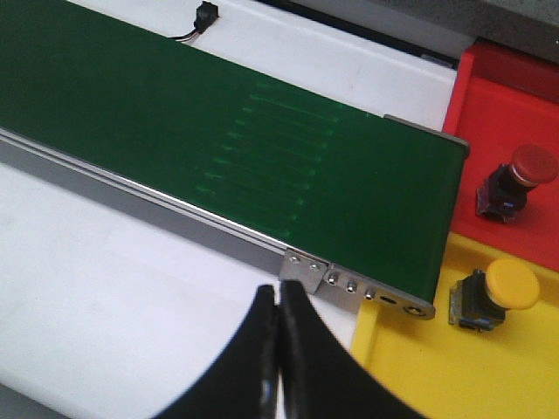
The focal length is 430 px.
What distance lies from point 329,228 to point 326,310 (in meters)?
0.08

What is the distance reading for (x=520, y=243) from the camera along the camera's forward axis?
0.41 m

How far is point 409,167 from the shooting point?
0.36 m

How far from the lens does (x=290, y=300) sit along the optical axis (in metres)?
0.10

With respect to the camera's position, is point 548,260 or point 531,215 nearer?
point 548,260

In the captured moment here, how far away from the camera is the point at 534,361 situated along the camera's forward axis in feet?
1.17

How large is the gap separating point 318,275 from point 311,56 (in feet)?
0.95

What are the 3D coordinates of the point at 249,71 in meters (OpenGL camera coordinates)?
(-0.025, 0.118, -0.395)

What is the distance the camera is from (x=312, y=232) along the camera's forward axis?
32.3cm

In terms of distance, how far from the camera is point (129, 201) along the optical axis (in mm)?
399

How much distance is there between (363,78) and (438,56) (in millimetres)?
105

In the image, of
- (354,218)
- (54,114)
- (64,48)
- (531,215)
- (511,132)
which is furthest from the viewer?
(511,132)

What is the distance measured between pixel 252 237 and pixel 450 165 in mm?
178

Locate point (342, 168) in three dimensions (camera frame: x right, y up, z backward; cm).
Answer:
(5.4, 2.5, -35.3)

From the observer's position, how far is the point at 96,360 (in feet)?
1.09

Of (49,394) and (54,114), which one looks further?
(54,114)

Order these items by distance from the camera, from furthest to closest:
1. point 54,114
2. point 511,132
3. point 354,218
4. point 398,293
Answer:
point 511,132 > point 54,114 > point 354,218 > point 398,293

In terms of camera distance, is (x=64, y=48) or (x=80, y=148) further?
(x=64, y=48)

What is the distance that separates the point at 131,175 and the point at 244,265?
0.12 metres

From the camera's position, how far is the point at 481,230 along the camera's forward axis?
41.5cm

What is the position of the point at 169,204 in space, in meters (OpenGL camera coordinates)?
(-0.083, -0.004, -0.333)

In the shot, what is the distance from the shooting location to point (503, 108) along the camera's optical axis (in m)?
0.49

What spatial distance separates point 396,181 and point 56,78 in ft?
0.99
